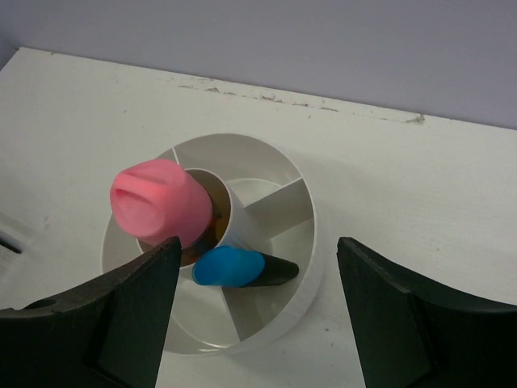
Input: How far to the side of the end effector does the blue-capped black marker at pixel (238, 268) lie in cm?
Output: left: 1.1 centimeters
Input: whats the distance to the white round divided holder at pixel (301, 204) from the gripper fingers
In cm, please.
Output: ~9.2 centimeters
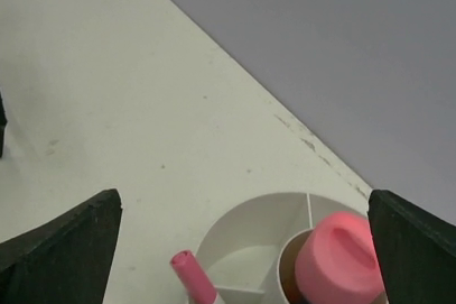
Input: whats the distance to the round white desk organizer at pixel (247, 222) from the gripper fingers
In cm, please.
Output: ~14.5 centimeters
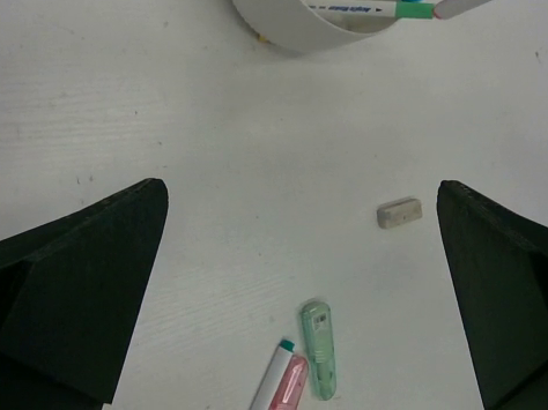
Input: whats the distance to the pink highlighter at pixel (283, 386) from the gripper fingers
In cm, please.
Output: ~29.3 centimeters
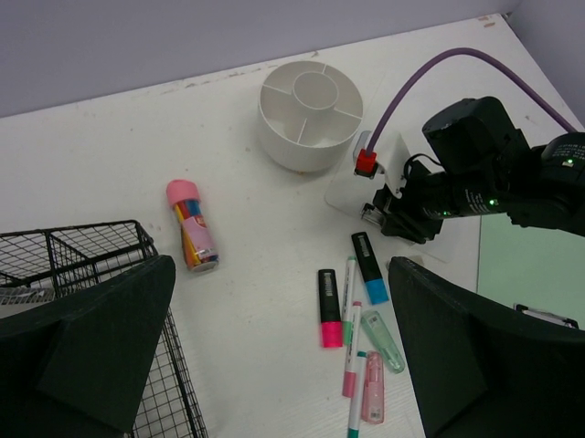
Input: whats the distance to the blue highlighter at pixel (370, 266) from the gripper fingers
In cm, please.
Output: ~37.3 centimeters
